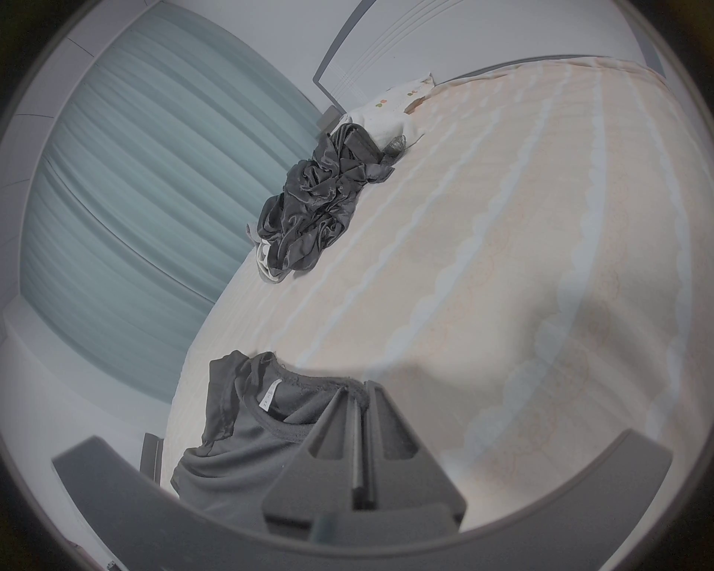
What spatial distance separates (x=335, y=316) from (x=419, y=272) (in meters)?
0.09

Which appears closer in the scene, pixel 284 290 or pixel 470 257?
pixel 470 257

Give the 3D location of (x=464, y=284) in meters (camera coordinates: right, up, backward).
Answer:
(0.074, 0.001, -0.121)

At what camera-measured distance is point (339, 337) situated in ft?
0.57

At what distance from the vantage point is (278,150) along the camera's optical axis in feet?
3.85

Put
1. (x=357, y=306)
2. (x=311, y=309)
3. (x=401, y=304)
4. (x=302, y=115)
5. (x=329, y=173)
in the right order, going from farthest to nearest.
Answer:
(x=302, y=115), (x=329, y=173), (x=311, y=309), (x=357, y=306), (x=401, y=304)

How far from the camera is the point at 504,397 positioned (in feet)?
0.24

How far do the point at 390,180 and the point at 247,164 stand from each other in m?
1.35

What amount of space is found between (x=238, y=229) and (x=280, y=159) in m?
0.61

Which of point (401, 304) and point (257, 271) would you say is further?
point (257, 271)

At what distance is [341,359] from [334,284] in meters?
0.10

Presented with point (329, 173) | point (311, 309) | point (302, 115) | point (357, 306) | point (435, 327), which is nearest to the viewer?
point (435, 327)

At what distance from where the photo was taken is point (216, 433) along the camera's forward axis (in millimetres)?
179

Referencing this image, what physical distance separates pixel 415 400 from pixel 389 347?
1.67 inches

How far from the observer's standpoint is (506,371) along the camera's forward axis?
0.08m

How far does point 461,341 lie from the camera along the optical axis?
0.10 meters

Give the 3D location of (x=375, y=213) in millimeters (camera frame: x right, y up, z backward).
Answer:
(27, 102, -262)

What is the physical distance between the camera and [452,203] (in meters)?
0.17

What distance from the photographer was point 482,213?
13.8 cm

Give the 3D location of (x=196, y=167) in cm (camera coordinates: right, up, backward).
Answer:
(-110.8, 81.9, -95.4)

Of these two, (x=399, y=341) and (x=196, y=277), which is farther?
(x=196, y=277)

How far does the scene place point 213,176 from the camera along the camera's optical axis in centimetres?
103.9

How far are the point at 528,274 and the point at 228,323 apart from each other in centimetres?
65.8
